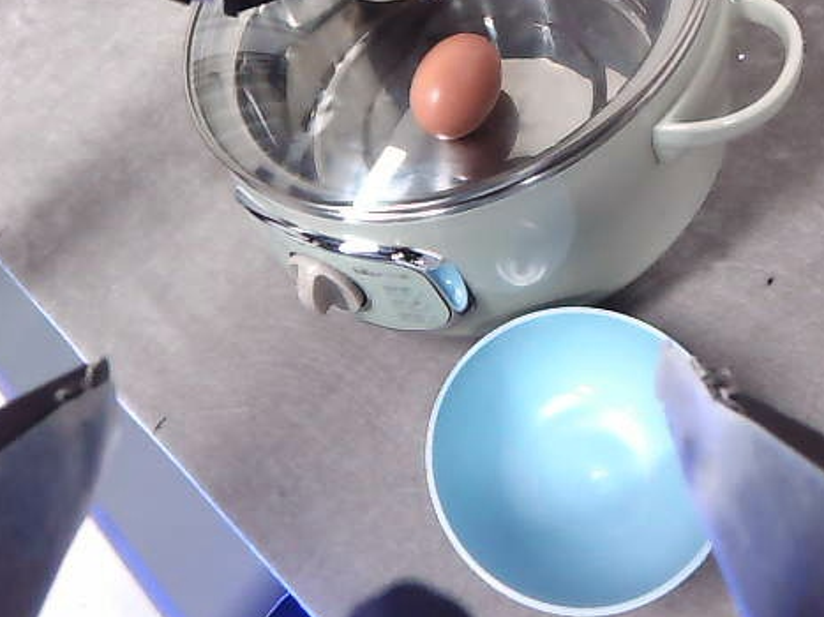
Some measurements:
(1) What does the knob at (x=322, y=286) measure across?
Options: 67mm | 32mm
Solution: 32mm
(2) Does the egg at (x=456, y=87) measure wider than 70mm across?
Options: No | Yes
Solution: No
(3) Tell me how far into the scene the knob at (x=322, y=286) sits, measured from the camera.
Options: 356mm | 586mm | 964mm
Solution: 356mm
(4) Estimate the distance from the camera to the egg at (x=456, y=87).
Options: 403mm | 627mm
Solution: 403mm
